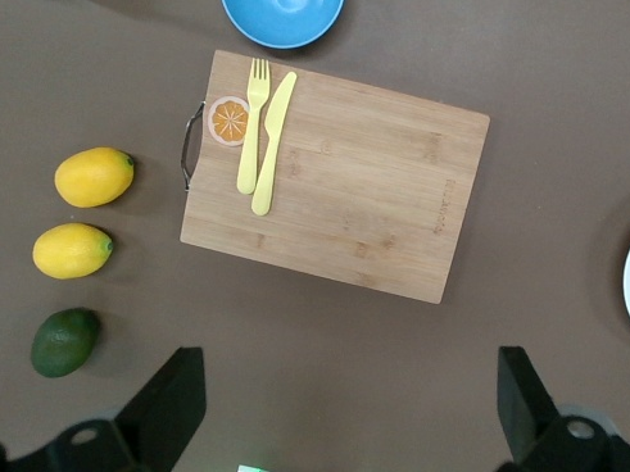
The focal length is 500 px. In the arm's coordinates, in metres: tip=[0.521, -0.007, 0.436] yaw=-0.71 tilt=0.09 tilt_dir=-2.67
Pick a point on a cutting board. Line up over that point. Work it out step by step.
Cutting board: pixel (377, 163)
Going straight down, the gripper lands at: (387, 160)
Offset right in the picture ≈ -0.012 m
Offset up in the picture ≈ -0.003 m
Picture right, in the arm's axes = (cos(yaw), sin(yaw)) = (cos(-0.71), sin(-0.71)) = (0.758, -0.652)
Picture up, in the arm's axes = (-sin(yaw), cos(yaw)) = (0.652, 0.758)
Move = offset right * picture right + offset up * picture up = -0.012 * (0.758, -0.652) + (-0.003) * (0.652, 0.758) = (-0.011, 0.006) m
Target = tip + move = (0.521, -0.007) + (-0.011, 0.006) = (0.510, -0.001) m
Distance to move = sqrt((-0.011)^2 + 0.006^2) = 0.013 m
Lined up before the move (within 0.02 m)? 0.013 < 0.02, so yes
